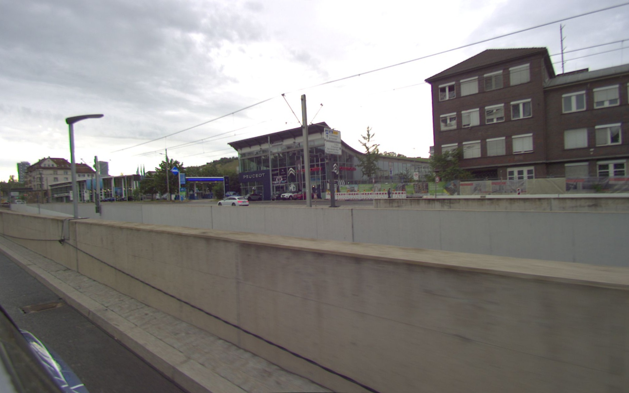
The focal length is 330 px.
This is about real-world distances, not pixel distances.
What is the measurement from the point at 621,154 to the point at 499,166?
34.6 feet

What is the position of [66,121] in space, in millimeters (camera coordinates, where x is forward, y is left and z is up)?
(6596, 4907, 1457)

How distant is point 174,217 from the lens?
907 inches

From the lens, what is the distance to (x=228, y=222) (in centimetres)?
1883

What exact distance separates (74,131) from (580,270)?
12.5 metres

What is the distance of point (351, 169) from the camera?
59.8 m

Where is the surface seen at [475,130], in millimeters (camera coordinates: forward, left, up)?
(40101, -20411, 7703)

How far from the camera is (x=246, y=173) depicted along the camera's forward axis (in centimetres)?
6681

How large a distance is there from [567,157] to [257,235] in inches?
1421

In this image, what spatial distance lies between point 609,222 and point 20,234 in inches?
649

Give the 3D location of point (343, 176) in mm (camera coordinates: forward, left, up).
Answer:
(62100, -6515, 3431)

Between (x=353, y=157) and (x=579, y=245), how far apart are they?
52759 millimetres

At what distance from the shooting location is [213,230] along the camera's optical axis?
1993 centimetres

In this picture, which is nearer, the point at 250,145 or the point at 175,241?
the point at 175,241

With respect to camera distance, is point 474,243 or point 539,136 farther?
point 539,136

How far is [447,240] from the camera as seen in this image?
10764mm

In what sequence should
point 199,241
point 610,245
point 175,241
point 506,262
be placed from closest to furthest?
point 610,245
point 506,262
point 199,241
point 175,241

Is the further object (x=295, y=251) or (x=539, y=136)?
(x=539, y=136)

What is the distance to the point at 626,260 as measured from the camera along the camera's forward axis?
8.00 metres

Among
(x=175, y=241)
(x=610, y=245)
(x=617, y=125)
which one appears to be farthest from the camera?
(x=617, y=125)

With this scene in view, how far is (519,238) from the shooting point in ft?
31.0

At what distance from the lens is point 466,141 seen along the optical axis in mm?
40893

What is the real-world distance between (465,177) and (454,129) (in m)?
7.06
